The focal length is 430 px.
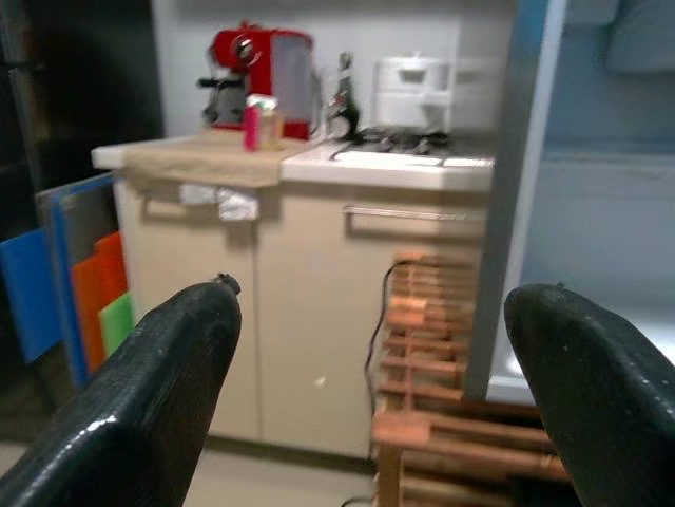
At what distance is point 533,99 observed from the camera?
1.107ft

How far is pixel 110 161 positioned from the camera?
0.878 metres

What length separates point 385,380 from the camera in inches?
18.81

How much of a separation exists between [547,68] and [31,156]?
976 mm

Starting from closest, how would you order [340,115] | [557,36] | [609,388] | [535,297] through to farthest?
[609,388]
[535,297]
[557,36]
[340,115]

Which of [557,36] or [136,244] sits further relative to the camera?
[136,244]

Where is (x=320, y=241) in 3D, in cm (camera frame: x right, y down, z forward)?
(-4.2, -2.4, 87.1)

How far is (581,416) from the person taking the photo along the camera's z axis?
74 millimetres

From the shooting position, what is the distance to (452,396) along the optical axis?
17.50 inches

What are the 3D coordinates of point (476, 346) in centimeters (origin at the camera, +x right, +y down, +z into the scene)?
(13.1, 9.1, 41.6)

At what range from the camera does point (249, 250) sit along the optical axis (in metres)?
0.902

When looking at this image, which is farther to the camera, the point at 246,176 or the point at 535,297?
the point at 246,176

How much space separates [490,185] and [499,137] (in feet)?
0.133

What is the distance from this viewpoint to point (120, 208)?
92.0 cm

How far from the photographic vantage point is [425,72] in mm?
1001

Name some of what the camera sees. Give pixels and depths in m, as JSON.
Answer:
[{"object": "red coffee machine", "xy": [245, 72], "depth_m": 1.096}]

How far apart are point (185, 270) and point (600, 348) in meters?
0.953

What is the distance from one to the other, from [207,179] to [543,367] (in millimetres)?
824
